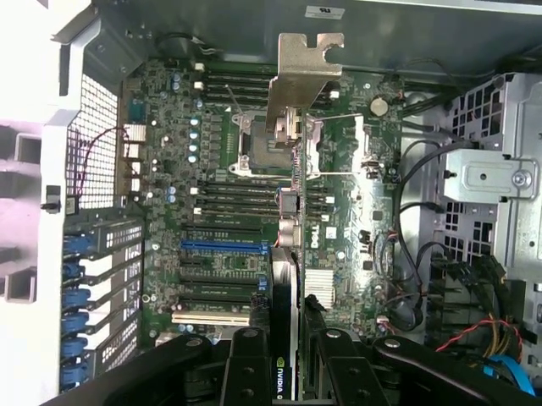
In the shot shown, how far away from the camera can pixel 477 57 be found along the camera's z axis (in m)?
0.328

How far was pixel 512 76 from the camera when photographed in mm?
306

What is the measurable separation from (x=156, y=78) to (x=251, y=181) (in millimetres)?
157

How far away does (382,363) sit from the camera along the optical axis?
0.312 ft

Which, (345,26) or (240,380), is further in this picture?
(345,26)

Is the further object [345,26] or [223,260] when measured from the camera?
[223,260]

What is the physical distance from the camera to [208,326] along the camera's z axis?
37.7cm

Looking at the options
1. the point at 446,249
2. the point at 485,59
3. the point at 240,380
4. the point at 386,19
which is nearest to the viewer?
the point at 240,380

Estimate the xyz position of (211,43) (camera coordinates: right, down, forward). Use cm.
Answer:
(-6.0, -16.6, 33.6)

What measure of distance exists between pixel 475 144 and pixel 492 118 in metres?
0.028

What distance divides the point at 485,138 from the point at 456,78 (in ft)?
0.283

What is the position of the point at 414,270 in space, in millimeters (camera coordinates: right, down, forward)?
(158, 70, 364)

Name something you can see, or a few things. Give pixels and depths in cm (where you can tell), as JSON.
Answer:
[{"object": "silvery bracket", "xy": [303, 76]}, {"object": "CPU socket", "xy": [252, 145], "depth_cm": 37.3}, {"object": "motherboard", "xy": [212, 169], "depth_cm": 37.4}, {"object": "gpu", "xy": [285, 280], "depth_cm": 13.9}, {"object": "green NVIDIA logo", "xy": [280, 373]}]

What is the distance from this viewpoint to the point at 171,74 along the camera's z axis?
1.213 ft

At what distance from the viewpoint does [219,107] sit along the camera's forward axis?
1.219ft

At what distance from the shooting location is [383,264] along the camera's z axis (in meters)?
0.384

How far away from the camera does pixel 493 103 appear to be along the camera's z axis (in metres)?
0.321

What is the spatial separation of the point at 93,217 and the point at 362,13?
0.284 metres
